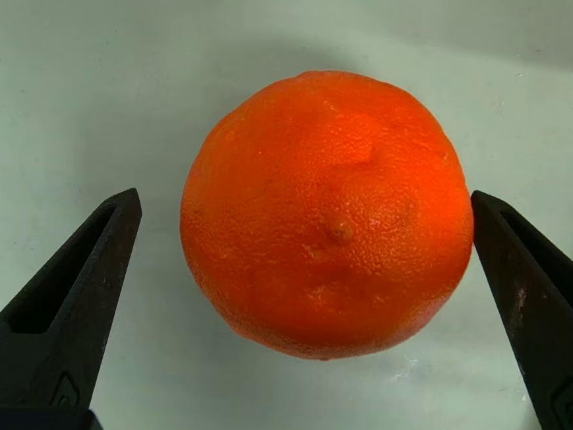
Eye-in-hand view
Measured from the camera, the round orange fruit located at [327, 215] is 8.3 centimetres away.
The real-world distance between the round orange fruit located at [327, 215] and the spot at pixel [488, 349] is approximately 11.7 centimetres.
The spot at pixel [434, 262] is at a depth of 8.8 centimetres.
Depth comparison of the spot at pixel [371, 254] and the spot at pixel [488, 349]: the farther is the spot at pixel [488, 349].
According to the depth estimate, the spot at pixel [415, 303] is 8.9 centimetres from the camera.
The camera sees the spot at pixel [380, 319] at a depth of 8.9 centimetres.
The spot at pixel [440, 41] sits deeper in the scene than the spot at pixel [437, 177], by 6.4 centimetres.
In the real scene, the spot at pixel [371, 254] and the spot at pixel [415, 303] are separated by 1.6 centimetres, point to point.
